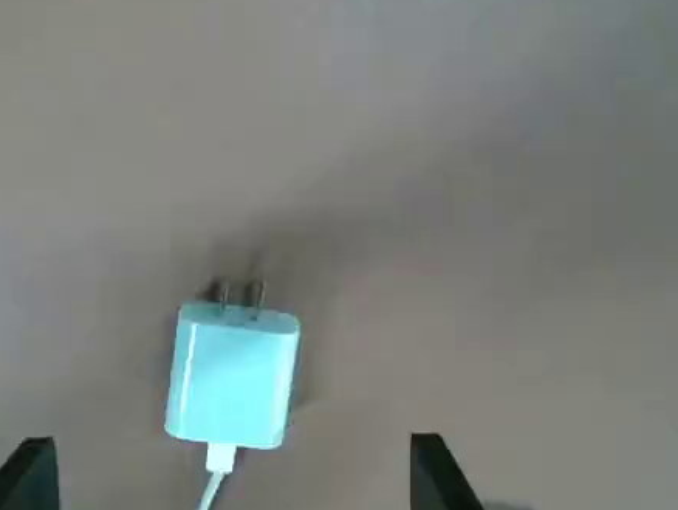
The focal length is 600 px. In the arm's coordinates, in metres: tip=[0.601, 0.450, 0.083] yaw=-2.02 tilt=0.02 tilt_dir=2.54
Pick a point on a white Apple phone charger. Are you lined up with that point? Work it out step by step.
White Apple phone charger: at (234, 372)
Going straight down, the gripper lands at: (247, 369)
Gap right in the image ~ -0.004 m
Gap up in the image ~ -0.001 m
Image right, in the arm's axes = (cos(yaw), sin(yaw)) = (cos(-2.02), sin(-2.02)) = (-0.434, -0.901)
Image up, in the arm's axes = (-sin(yaw), cos(yaw)) = (0.901, -0.434)
Move = gap right * image right + gap up * image up = -0.004 * (-0.434, -0.901) + (-0.001) * (0.901, -0.434) = (0.001, 0.004) m
Goal = tip + move = (0.601, 0.450) + (0.001, 0.004) = (0.602, 0.454) m
Length of the move = sqrt(0.001**2 + 0.004**2) = 0.004 m
Lined up (within 0.02 m)? 0.004 < 0.02, so yes
